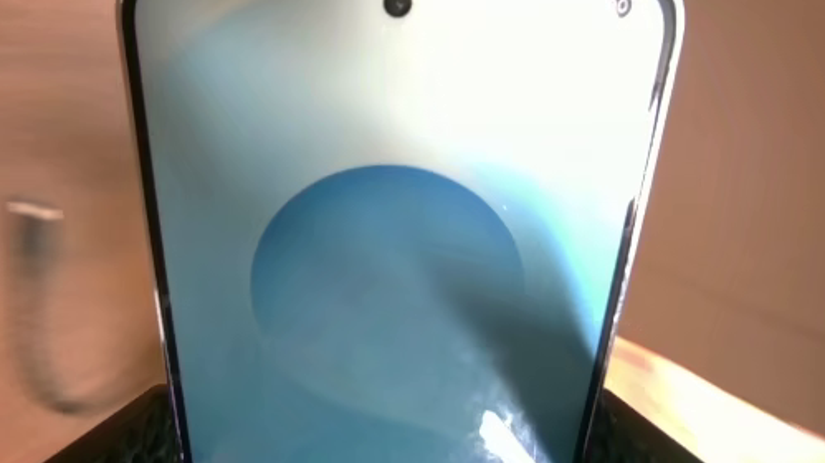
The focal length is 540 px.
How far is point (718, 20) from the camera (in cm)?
68.0
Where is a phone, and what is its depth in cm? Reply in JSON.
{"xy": [400, 103], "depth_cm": 7.2}
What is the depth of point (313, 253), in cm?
8.0
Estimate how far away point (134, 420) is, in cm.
7.6
